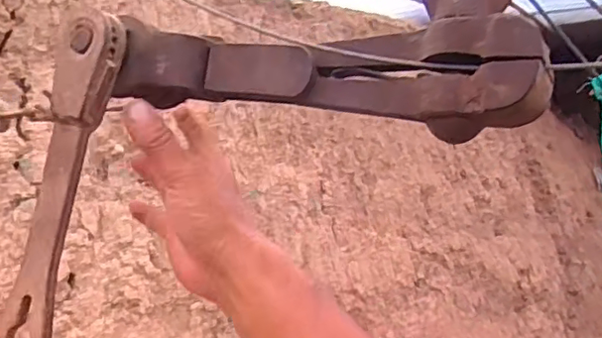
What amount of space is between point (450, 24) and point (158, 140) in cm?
19.7

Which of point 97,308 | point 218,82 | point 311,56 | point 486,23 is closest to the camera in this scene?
point 486,23

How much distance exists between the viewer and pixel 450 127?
30.7cm

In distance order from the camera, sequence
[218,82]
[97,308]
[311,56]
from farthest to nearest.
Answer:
[97,308] > [218,82] > [311,56]

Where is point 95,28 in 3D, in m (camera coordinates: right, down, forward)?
(-0.130, -0.090, 0.388)

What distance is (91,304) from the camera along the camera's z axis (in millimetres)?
2618

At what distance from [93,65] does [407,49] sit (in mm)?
201

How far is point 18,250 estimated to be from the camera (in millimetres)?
2490

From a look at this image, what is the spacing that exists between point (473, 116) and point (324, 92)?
0.326 ft

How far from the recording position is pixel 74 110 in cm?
39.2

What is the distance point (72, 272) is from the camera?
8.639 ft

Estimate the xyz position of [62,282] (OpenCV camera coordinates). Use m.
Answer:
(-1.004, 0.483, 2.552)

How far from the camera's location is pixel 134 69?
418 millimetres

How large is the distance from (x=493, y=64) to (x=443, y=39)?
36 millimetres

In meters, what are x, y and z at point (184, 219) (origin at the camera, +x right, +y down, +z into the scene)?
(-0.075, 0.033, 0.388)

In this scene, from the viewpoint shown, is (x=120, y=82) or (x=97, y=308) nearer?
(x=120, y=82)

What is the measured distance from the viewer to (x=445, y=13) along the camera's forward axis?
0.314 m

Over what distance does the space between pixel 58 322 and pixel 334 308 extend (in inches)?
95.59

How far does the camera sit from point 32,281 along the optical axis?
1.322 ft

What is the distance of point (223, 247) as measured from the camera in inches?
14.86

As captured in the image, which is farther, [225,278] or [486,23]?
[225,278]

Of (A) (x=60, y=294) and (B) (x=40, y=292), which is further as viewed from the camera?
(A) (x=60, y=294)

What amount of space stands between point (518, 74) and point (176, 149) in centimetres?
21.8
